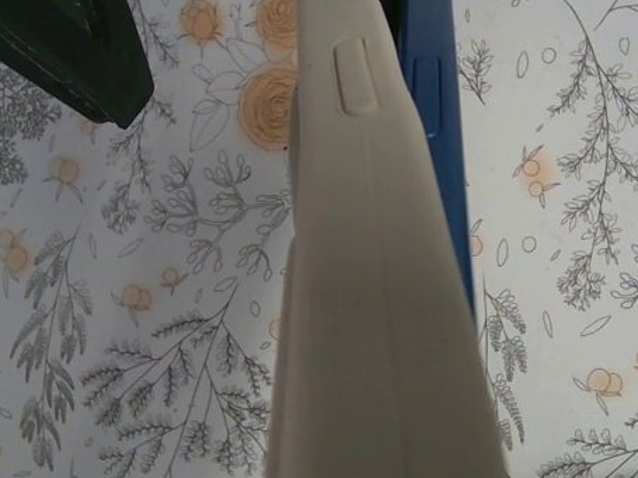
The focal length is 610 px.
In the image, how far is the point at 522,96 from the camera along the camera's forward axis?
0.244 metres

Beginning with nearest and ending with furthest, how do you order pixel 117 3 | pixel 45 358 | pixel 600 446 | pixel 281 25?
pixel 117 3 < pixel 600 446 < pixel 281 25 < pixel 45 358

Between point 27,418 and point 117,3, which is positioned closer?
point 117,3

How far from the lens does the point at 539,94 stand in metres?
0.242

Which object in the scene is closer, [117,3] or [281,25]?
[117,3]

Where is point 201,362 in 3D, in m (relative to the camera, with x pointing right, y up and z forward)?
(-0.050, -0.054, 0.273)

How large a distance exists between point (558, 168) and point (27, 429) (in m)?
0.263

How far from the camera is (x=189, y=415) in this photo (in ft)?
0.898

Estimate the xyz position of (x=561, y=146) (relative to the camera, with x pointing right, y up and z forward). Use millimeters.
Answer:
(100, 38, 239)

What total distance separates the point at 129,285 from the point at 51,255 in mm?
42

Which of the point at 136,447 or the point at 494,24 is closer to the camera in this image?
the point at 494,24

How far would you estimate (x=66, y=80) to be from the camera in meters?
0.110

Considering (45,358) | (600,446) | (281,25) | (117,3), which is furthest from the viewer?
(45,358)

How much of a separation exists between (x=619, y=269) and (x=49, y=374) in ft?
0.833

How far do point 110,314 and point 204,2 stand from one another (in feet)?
0.484

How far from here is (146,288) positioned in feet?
0.922

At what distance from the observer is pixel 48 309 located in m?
0.292

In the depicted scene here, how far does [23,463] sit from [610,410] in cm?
25.9

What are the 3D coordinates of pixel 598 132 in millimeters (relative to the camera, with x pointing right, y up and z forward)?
(114, 44, 236)

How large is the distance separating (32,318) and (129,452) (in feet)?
0.250

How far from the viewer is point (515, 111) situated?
9.63 inches

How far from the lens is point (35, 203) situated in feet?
0.972

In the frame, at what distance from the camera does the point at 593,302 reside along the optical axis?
23.4cm
